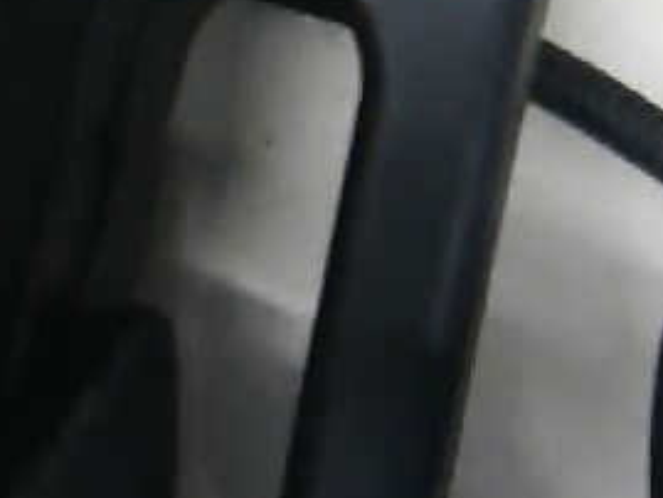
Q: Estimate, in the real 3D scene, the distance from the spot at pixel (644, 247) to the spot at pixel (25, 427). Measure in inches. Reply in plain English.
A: The spot at pixel (25, 427) lies at a distance from the spot at pixel (644, 247) of about 2.8 inches.
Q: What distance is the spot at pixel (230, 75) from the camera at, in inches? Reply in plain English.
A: The spot at pixel (230, 75) appears at a camera distance of 5.4 inches.
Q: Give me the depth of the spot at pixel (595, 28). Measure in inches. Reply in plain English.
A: The camera depth at the spot at pixel (595, 28) is 5.3 inches.
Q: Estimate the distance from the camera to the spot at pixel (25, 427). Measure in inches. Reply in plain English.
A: From the viewpoint of this photo, the spot at pixel (25, 427) is 3.6 inches away.
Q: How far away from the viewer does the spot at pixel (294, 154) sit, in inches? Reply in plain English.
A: The spot at pixel (294, 154) has a depth from the camera of 5.4 inches.
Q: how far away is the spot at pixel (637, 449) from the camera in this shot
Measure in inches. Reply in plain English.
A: The spot at pixel (637, 449) is at a depth of 5.3 inches.
